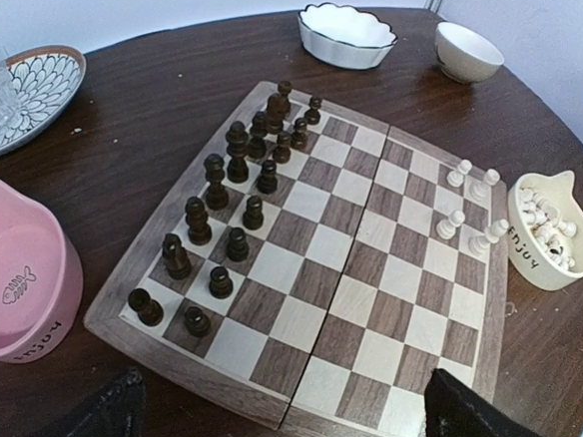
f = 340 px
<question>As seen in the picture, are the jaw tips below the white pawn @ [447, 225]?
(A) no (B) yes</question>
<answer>(B)</answer>
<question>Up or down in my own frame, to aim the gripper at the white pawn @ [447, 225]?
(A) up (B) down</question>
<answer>(B)</answer>
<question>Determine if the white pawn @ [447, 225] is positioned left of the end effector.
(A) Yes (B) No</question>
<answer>(B)</answer>
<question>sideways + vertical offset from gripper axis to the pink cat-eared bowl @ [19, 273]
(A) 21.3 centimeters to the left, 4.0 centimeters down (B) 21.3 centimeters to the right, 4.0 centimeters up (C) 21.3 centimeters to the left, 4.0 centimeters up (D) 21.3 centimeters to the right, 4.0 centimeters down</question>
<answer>(A)</answer>
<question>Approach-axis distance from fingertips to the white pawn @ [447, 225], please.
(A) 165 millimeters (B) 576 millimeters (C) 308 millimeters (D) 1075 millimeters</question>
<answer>(A)</answer>
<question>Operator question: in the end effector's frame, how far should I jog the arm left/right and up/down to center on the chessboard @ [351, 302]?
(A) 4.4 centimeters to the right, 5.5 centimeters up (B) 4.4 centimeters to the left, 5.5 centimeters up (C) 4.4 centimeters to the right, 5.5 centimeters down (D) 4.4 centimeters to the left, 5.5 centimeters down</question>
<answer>(C)</answer>
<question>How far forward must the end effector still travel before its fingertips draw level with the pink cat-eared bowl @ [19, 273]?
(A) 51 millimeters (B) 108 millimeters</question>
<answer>(B)</answer>
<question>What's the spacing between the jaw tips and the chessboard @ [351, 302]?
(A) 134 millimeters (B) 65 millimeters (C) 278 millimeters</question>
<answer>(A)</answer>
